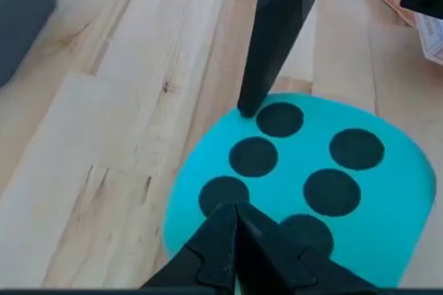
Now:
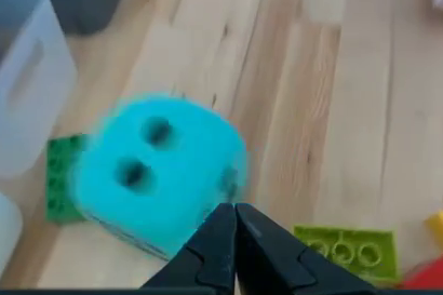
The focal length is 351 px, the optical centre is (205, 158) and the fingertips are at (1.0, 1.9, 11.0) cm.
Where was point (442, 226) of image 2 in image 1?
out of view
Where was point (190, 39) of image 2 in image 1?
[118, 96]
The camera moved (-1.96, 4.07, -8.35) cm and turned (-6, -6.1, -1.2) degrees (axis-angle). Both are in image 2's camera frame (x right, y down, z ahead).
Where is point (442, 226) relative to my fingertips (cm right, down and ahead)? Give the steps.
Same point in image 1: out of view, so can't triangulate
Estimated depth ≈ 22.4 cm
Right of the camera ≈ 15.3 cm
Down from the camera ≈ 4.4 cm
Offset = (right, down, depth) - fingertips = (15.3, 4.4, 22.4) - (1.0, 1.9, 11.0) = (14.3, 2.5, 11.4) cm
Between the fingers? no
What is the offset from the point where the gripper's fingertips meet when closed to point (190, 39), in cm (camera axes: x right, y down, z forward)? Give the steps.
Same point in image 1: (118, 96)
Lens distortion: small
Corrected for the turn = (118, 96) rotated by (6, 6.1, 1.2) degrees = (157, 57)
Disparity in x = 157 - 190 = -33 px
Pixels from centre = 157 - 205 = -48 px
Depth = (focal length · move right - pixels from centre · move ahead) / disparity = (351 · (-1.96) - (-48) · (-8.35)) / (-33) = (-687.96 - 400.8) / (-33) = -1088.76 / (-33) = 33.0 cm
Right of the camera = (x - centre x) · depth / focal length = (190 - 205) · 33.0 / 351 = -1.4 cm
Down from the camera = (y - centre y) · depth / focal length = (39 - 158) · 33.0 / 351 = -11.2 cm
Offset = (right, down, depth) - fingertips = (-1.4, -11.2, 33.0) - (1.0, 1.9, 11.0) = (-2.4, -13.1, 22.0) cm
Between the fingers? no
